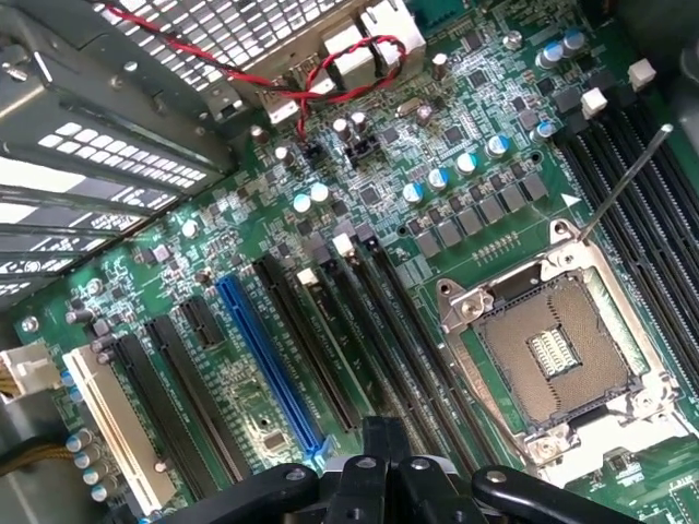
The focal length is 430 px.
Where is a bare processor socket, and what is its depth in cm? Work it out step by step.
Position in the image: (557, 349)
Edges: (513, 269), (607, 453)
Size in pixels = √((607 − 513)² + (453 − 269)²) = 207 px
Real size ≈ 8.7 cm
Depth = focal length × real size ÷ size in pixels = 430 × 8.7 ÷ 207 = 18.1 cm
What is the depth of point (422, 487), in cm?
8.9
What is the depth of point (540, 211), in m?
0.190
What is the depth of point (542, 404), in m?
0.191
